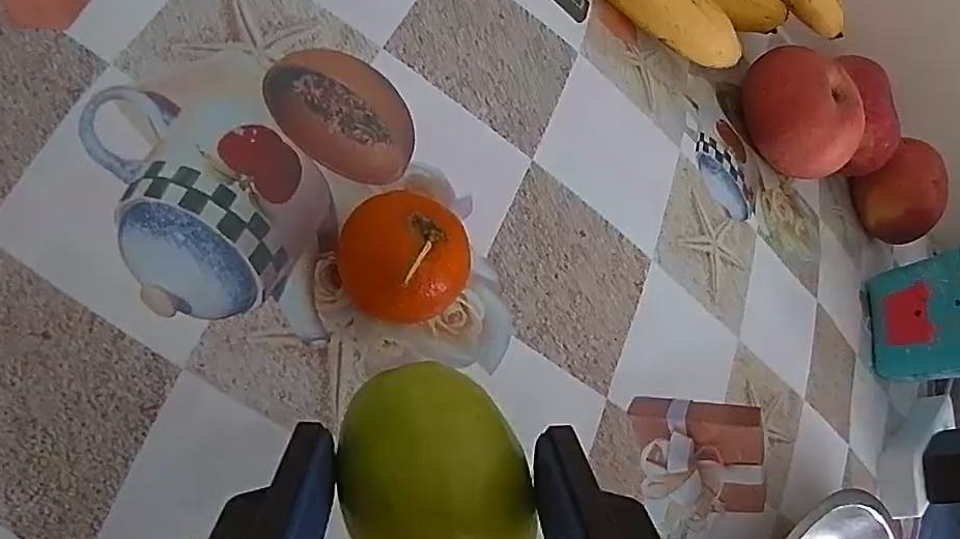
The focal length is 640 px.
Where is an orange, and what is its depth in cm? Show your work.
Position in the image: (401, 255)
Opposite edges: (337, 256), (470, 256)
Size in pixels = 470 - 337 = 133 px
True size ≈ 3.5 cm
Depth = focal length · true size / size in pixels = 640 · 3.5 / 133 = 16.8 cm
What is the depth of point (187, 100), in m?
0.17
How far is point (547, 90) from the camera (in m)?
0.24
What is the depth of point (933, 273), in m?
0.31
